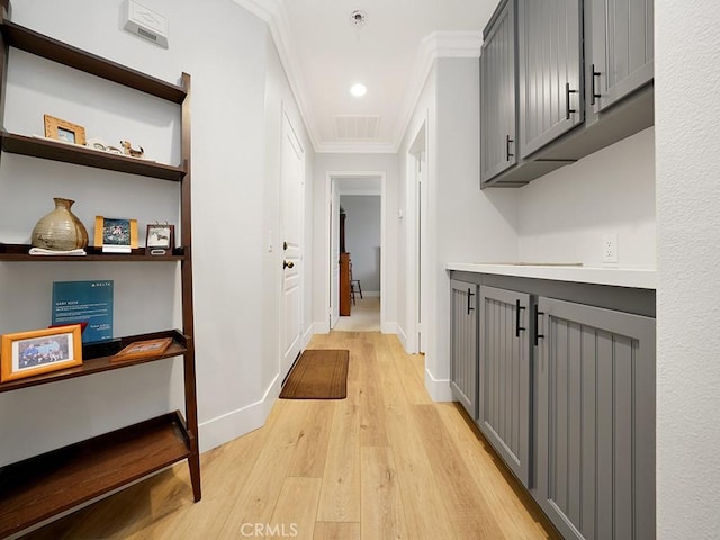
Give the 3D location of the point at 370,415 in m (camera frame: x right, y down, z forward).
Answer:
(0.07, 0.91, 1.91)

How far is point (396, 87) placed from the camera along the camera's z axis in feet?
8.93

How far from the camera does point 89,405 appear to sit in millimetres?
1208

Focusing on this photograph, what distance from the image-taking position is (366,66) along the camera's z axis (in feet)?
8.04

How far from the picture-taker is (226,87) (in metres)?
1.63

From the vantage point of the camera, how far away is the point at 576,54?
3.90ft

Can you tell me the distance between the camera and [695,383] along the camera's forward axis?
0.50 meters

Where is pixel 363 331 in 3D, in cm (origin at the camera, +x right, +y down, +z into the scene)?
(5, 84, 419)

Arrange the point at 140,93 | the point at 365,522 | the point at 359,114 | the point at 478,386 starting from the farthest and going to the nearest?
the point at 359,114 → the point at 478,386 → the point at 140,93 → the point at 365,522

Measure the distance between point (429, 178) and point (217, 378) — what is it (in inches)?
74.7

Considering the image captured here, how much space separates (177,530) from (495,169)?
88.1 inches

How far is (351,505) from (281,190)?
75.4 inches

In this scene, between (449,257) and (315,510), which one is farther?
(449,257)

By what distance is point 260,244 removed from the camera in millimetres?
1770

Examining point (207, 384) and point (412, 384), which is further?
point (412, 384)

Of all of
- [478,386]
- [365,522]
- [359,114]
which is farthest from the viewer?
[359,114]

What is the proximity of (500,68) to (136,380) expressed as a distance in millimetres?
2492

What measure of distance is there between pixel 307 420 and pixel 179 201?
1.40 metres

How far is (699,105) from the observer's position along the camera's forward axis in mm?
501

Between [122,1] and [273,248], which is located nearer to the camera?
[122,1]

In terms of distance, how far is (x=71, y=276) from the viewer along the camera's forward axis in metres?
1.17

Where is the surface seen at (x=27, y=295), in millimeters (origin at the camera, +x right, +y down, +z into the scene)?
(-1172, 89, 1084)

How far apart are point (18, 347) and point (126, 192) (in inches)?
26.4
